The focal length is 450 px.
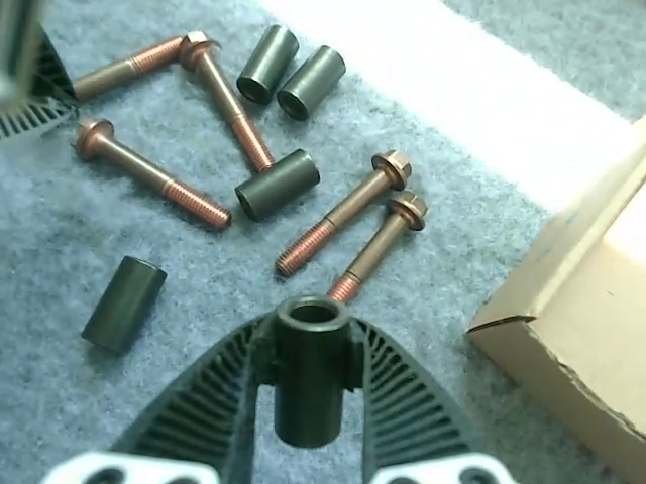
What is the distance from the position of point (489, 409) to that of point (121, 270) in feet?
0.514

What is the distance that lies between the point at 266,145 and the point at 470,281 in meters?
0.113

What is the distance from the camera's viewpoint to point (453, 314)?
19.9cm

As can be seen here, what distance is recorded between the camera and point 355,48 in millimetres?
237

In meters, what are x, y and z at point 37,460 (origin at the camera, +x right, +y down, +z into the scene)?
(-0.107, 0.079, 0.163)

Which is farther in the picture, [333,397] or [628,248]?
[628,248]

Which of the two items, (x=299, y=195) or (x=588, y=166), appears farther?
(x=588, y=166)

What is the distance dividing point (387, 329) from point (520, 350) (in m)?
0.053

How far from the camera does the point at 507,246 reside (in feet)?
0.696

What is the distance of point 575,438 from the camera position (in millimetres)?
188

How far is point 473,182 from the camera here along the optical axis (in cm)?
22.1

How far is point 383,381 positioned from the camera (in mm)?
99

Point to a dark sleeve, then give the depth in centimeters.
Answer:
(305,393), 11.7 centimeters

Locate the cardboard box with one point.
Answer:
(580, 333)

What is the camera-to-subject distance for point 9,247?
185mm

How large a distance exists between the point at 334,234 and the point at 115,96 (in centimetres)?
12.0

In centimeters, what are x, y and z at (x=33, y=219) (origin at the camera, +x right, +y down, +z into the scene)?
(-12.5, -1.0, 19.0)

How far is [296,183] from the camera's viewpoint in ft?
0.640

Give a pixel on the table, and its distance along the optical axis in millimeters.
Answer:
(61,403), 170 millimeters

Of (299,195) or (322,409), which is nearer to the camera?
(322,409)
